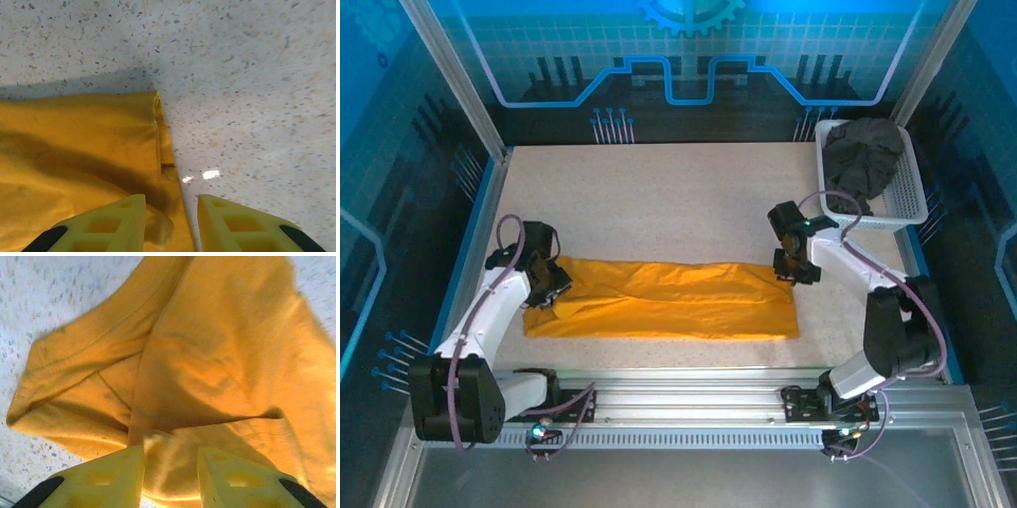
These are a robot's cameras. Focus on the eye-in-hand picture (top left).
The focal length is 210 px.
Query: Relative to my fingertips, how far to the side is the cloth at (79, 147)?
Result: Left by 2.4 inches.
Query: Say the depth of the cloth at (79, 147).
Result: 5.4 inches.
